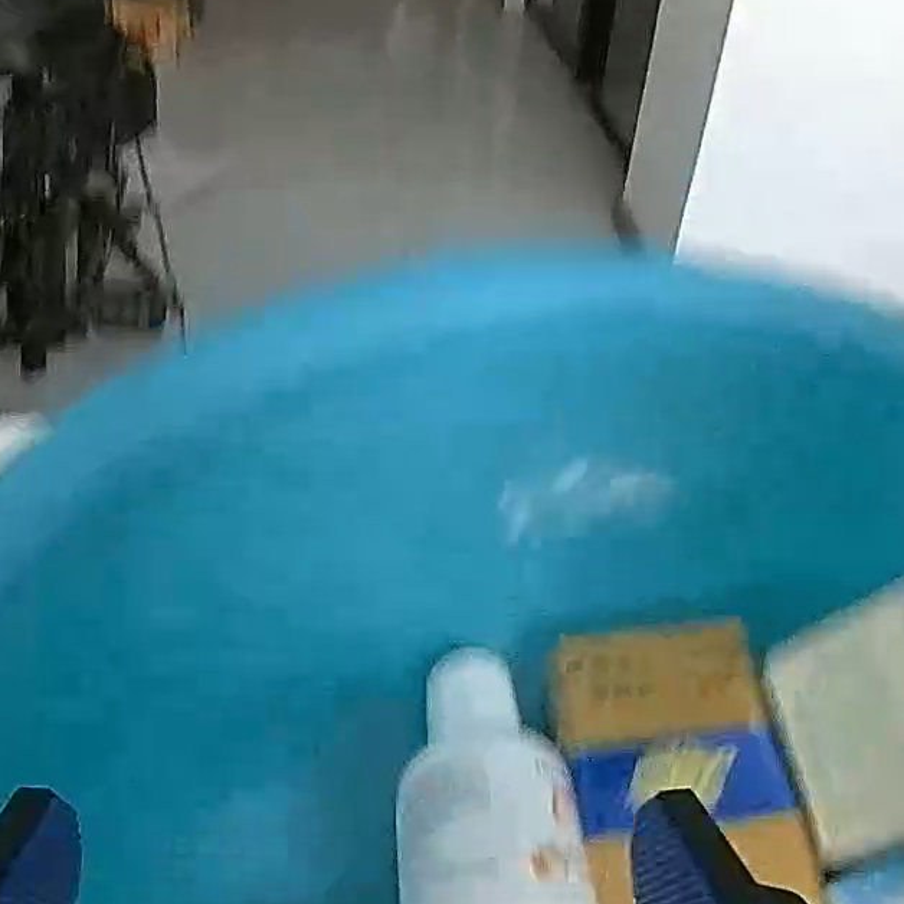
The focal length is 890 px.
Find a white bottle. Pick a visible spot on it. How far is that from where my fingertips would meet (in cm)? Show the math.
Where the fingertips would meet: pixel (354, 796), depth: about 13.1 cm
White bottle: pixel (495, 861), depth: about 16.9 cm
Ahead = object depth - fingertip depth = 16.9 - 13.1 = 3.8 cm
Right of the fingertips: about 2.8 cm
Down from the fingertips: about 2.4 cm
Distance = sqrt(ahead^2 + right^2 + down^2) = sqrt(3.8^2 + 2.8^2 + 2.4^2) = 5.3 cm
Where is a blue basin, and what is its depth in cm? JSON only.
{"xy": [215, 602], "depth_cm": 18.2}
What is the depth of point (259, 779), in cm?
20.8
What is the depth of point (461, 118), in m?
1.993
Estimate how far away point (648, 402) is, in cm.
20.2
